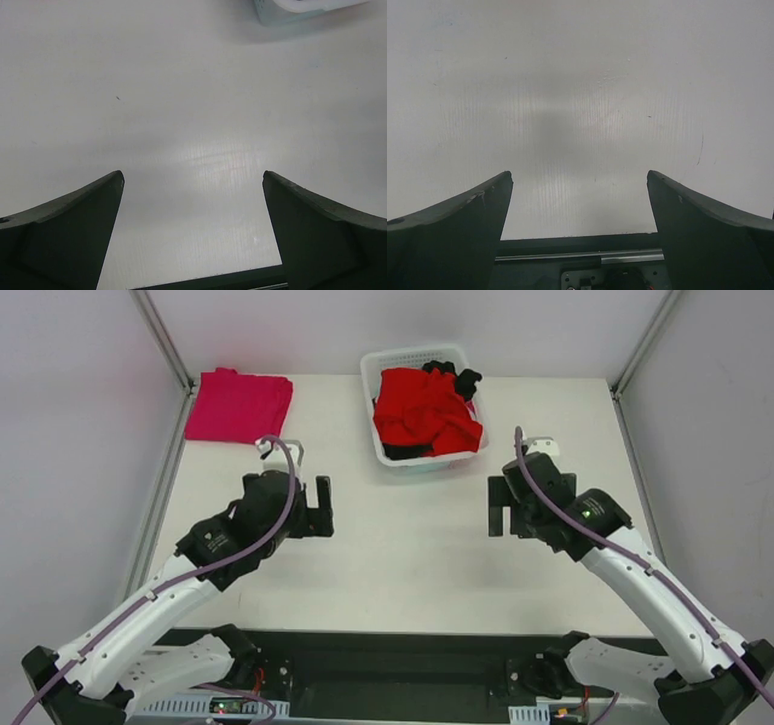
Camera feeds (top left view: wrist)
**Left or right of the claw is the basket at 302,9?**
right

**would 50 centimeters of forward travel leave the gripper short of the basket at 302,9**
no

